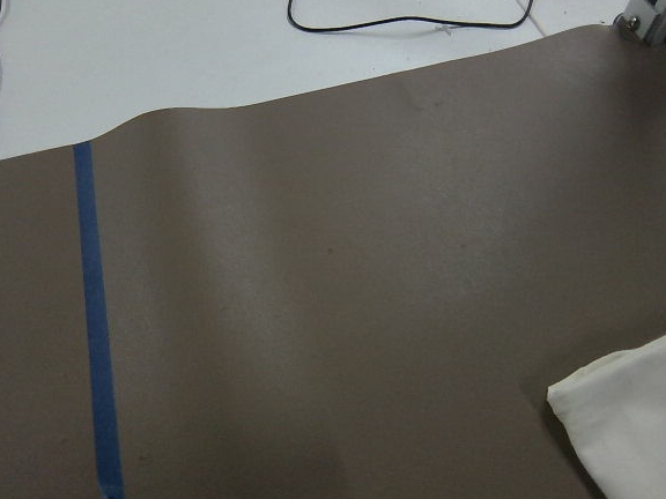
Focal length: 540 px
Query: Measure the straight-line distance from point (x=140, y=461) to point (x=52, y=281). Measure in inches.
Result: 4.2 in
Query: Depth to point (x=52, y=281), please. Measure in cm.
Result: 27.9 cm
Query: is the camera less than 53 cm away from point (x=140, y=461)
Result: Yes
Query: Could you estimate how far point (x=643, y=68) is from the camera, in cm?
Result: 35.1 cm
